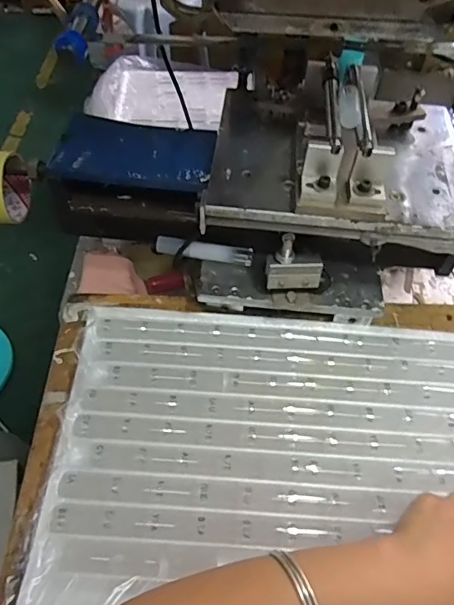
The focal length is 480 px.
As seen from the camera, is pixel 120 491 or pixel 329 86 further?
pixel 329 86

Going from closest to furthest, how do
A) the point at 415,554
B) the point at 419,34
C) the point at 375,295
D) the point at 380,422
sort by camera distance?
the point at 415,554 → the point at 419,34 → the point at 380,422 → the point at 375,295

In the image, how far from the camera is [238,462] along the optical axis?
424mm

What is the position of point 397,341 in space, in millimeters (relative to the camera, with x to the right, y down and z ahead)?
(181, 41, 509)

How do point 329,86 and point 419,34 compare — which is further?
point 329,86

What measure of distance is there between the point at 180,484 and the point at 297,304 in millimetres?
213

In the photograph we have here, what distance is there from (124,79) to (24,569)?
1.32 meters

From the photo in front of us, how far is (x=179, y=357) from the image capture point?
0.48 m

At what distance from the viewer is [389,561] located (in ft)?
1.00

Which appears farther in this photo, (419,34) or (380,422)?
(380,422)

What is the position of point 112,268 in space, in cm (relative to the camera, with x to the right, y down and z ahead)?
(-14.8, -4.4, 61.9)

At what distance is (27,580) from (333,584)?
23.5cm

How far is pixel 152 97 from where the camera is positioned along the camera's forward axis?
4.414ft

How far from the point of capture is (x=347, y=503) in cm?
41.0

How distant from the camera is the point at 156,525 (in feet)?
1.28

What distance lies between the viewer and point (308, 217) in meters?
0.43

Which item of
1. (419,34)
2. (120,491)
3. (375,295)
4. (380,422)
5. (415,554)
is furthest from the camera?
(375,295)

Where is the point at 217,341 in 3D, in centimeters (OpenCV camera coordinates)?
(-1.0, 4.1, 49.9)

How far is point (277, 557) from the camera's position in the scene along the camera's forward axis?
0.989 feet

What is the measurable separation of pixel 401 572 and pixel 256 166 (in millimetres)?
354

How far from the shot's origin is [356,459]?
0.43m

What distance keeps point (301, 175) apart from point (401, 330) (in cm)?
21.1

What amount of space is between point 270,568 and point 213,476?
12.6 cm
